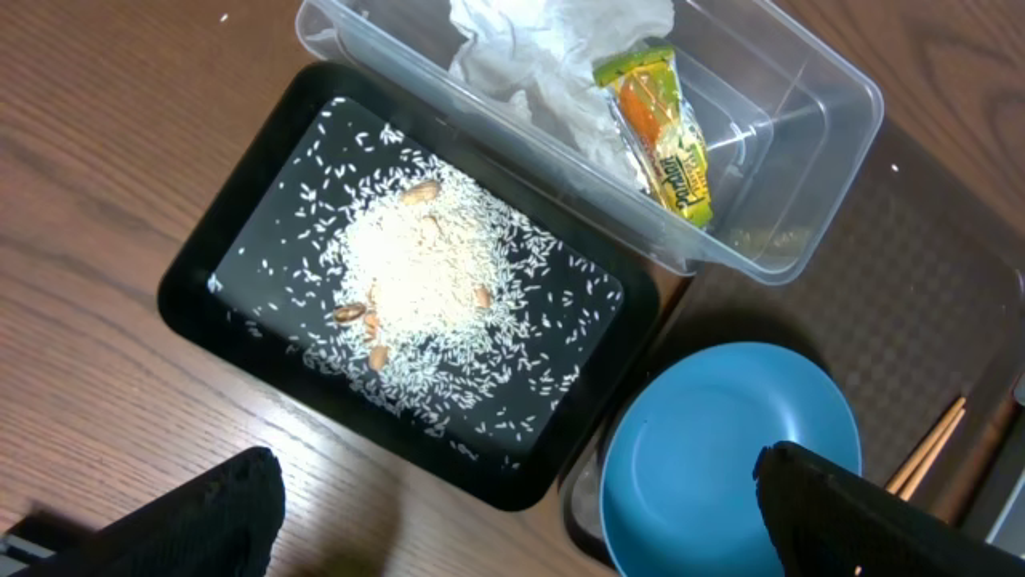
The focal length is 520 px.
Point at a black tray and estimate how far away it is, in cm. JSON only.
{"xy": [221, 326], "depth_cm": 33.8}
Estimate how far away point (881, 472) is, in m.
0.44
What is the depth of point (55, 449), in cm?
33.1
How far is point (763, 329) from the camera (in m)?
0.41
